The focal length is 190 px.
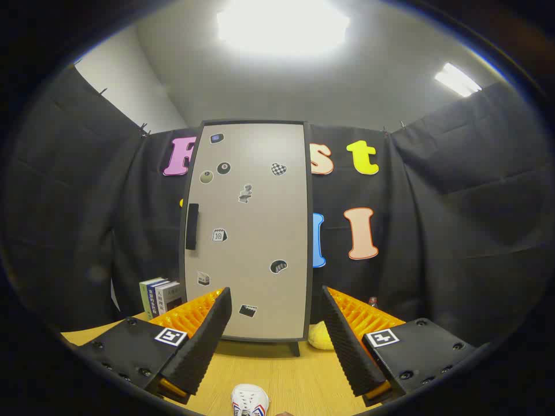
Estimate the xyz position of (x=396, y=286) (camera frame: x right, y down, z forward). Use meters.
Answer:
(0.617, 0.462, 0.756)

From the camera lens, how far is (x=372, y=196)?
0.91 metres

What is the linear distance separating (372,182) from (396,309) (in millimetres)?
822

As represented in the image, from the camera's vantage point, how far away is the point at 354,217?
89.0 centimetres

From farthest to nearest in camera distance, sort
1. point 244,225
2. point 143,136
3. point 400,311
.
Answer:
point 143,136 → point 400,311 → point 244,225

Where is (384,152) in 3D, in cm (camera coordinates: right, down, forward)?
(63.7, -38.9, 96.8)

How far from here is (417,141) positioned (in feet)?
2.86

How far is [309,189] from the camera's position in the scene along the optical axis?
47.2 cm

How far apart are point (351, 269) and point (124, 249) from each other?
1285 mm

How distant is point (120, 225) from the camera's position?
86.3 cm

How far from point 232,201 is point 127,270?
0.94 meters

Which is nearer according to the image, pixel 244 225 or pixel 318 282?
pixel 244 225

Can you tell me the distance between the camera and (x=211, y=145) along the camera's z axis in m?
0.50

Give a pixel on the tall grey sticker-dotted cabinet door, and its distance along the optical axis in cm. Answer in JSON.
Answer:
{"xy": [248, 231], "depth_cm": 43.8}

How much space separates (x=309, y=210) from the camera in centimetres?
45.8

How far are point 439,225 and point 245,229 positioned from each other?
976 millimetres

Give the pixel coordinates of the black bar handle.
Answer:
[191,226]

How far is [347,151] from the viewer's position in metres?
0.98

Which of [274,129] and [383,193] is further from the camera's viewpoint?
[383,193]
